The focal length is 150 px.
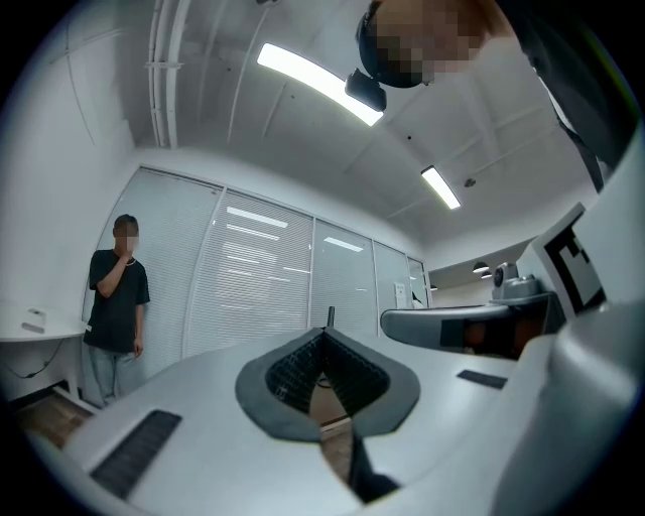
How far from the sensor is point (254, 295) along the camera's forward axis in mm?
1240

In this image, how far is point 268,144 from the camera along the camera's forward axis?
70.35 inches

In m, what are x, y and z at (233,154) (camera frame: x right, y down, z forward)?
(-1.058, -1.204, 1.462)

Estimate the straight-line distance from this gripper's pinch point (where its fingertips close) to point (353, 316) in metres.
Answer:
1.767

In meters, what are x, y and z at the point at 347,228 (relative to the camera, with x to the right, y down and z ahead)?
(0.348, -0.379, 2.075)

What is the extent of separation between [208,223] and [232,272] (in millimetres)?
518

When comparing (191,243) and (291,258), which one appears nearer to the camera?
(191,243)

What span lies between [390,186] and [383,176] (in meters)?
0.314

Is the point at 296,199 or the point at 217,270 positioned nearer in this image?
the point at 217,270

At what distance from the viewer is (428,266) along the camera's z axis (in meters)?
3.264

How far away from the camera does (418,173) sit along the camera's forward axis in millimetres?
2376

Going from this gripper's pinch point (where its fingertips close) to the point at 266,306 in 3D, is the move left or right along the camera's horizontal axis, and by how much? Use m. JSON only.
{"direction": "left", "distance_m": 0.502}

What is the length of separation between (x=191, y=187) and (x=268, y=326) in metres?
1.525

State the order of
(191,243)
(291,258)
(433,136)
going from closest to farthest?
(191,243), (291,258), (433,136)

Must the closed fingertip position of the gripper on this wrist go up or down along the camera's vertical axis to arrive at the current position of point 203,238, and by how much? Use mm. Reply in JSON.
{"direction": "up", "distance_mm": 203}

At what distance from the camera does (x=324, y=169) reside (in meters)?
2.242

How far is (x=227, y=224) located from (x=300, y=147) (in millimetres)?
1718

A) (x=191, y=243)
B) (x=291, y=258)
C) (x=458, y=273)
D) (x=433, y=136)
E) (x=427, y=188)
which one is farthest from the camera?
(x=458, y=273)

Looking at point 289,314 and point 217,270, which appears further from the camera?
point 289,314

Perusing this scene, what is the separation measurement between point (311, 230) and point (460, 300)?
16.480ft

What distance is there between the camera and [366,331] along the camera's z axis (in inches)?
68.62

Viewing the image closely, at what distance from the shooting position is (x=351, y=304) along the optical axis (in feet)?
5.707

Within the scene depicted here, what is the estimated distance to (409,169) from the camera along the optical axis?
92.08 inches

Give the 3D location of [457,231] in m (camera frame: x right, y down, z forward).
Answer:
(3.208, -0.575, 2.891)

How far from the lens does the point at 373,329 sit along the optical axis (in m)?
1.811

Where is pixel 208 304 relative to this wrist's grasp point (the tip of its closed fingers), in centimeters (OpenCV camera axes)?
(-92.6, 34.6, 91.4)

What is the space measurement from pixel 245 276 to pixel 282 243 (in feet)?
1.634
